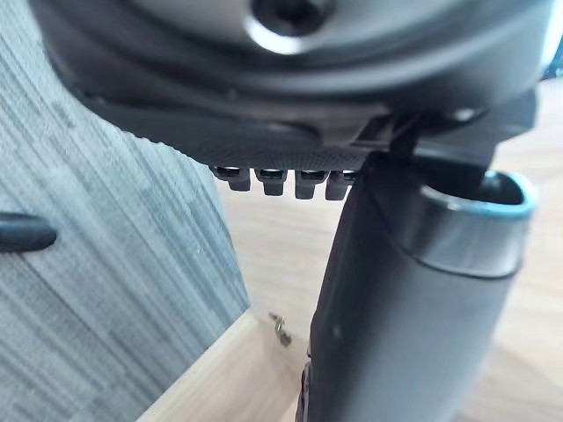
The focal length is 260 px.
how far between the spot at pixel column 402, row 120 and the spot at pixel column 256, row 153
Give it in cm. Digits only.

3.5

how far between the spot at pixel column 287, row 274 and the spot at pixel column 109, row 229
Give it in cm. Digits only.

39.4

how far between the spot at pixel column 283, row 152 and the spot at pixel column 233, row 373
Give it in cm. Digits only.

76.9

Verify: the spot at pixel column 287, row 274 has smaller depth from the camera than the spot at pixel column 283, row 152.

no

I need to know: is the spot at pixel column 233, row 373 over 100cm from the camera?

no

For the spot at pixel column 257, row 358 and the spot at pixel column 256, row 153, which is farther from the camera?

spot at pixel column 257, row 358

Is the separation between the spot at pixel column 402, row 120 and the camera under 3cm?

no

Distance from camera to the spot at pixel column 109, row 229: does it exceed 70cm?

no

